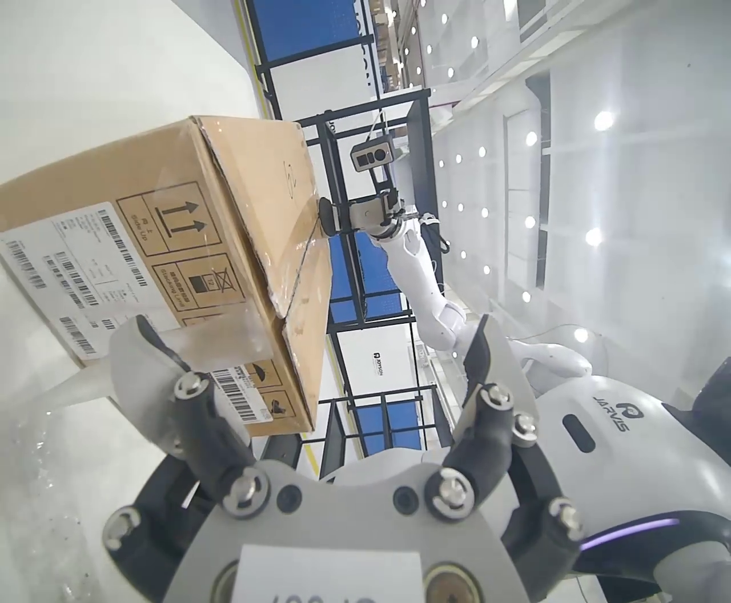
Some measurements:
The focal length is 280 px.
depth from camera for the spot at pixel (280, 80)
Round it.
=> Around 257 centimeters.
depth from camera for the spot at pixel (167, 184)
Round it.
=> Around 15 centimeters.
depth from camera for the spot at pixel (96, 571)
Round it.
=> Around 17 centimeters.
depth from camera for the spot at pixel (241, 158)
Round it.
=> Around 17 centimeters.
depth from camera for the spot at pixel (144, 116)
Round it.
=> Around 30 centimeters.
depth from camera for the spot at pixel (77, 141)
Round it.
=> Around 21 centimeters.
